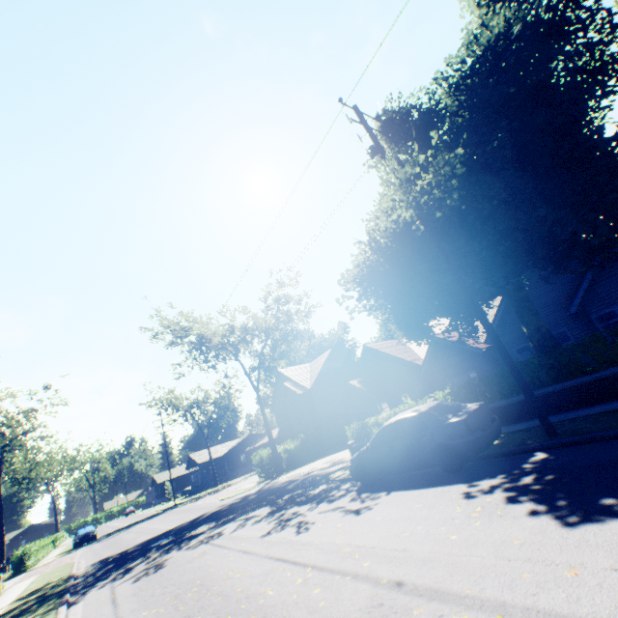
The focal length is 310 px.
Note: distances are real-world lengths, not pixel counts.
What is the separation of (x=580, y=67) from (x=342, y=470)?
16.3 meters

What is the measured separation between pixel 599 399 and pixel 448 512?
6.68 m

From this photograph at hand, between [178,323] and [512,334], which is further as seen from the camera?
[178,323]

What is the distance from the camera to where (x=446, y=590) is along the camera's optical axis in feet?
11.1

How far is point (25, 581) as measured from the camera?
59.5 feet

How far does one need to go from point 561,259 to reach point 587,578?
1012cm

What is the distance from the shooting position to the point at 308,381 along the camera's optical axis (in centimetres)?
3788

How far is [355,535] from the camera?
19.6 feet

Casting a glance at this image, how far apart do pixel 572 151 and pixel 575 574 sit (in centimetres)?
876

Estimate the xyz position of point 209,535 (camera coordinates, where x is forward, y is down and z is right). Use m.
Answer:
(11.53, 8.45, -3.73)

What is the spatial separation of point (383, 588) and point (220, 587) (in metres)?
3.81

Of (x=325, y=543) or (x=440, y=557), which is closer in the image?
(x=440, y=557)

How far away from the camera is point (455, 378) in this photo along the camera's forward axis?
21250mm

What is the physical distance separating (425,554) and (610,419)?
224 inches

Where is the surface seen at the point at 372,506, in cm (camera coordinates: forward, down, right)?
(746, 477, 153)

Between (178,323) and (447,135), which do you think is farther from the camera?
(178,323)

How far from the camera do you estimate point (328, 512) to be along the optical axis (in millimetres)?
8430

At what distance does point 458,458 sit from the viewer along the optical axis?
300 inches

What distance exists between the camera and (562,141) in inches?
304

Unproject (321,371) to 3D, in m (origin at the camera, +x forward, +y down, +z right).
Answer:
(38.03, 7.67, 1.49)

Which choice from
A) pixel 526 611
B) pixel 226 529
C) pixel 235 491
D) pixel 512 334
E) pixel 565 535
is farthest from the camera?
pixel 235 491

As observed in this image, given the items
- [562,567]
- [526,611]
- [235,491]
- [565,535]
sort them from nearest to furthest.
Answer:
[526,611]
[562,567]
[565,535]
[235,491]

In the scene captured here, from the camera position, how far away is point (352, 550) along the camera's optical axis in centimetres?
532
